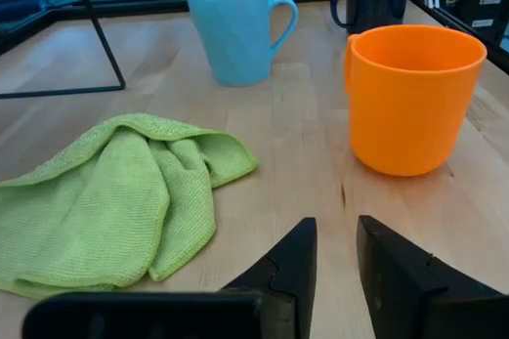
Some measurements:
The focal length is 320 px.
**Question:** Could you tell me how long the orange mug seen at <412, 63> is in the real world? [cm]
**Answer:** 11.2

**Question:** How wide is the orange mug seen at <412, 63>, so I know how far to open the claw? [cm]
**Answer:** 7.8

